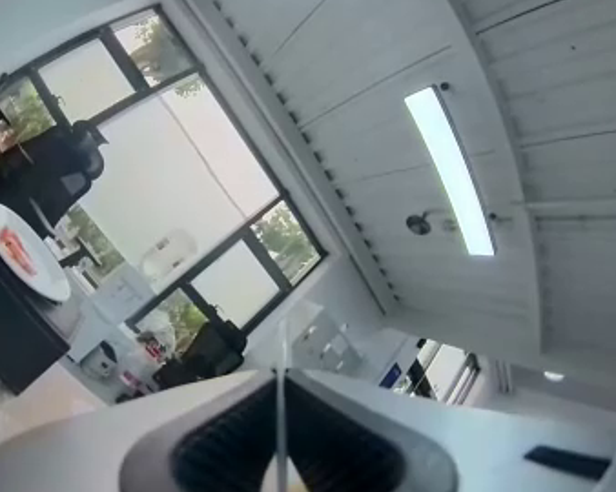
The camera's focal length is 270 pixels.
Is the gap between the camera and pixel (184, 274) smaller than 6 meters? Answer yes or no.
Yes.
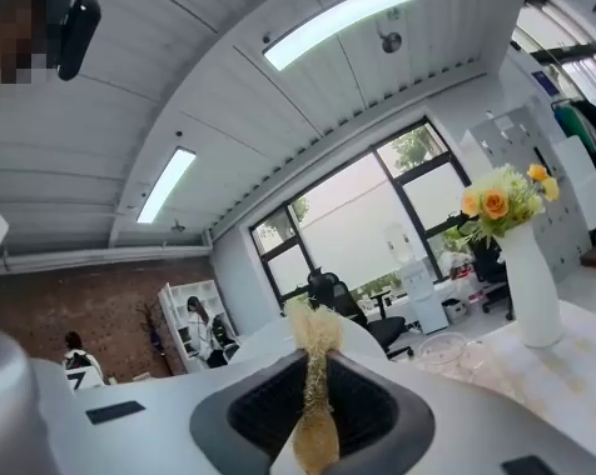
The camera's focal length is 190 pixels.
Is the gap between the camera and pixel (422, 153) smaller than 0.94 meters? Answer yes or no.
No.
